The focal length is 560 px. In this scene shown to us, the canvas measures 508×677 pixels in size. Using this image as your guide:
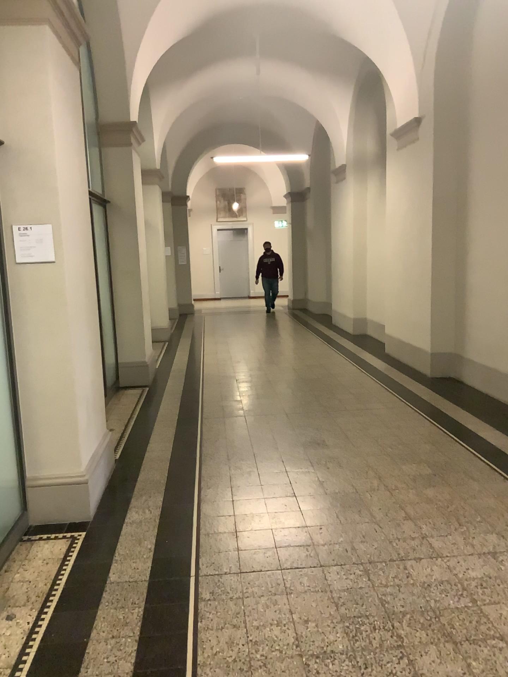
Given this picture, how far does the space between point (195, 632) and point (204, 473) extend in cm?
165

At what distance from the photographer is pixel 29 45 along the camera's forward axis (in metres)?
3.00

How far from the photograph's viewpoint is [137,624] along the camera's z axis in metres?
2.38

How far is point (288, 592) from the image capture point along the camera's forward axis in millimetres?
2561

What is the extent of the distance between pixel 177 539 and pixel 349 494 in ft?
3.72

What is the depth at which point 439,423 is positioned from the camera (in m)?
4.80

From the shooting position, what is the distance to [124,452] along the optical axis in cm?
440

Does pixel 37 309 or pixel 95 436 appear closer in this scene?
pixel 37 309

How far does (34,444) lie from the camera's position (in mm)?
3291

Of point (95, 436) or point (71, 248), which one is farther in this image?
point (95, 436)

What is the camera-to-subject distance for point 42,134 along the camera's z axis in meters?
3.04

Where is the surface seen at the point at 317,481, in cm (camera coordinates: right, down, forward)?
(43, 101, 377)

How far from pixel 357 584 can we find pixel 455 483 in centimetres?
133

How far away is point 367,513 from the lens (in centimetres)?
328

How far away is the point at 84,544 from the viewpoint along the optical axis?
3035 mm

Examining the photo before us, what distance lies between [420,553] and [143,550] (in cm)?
143

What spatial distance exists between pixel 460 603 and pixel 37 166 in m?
3.01

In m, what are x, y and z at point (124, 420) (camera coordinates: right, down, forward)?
(-1.06, 0.74, 4.65)

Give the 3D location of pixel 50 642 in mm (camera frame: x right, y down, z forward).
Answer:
(-820, 1262, 2281)

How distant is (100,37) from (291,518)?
136 inches
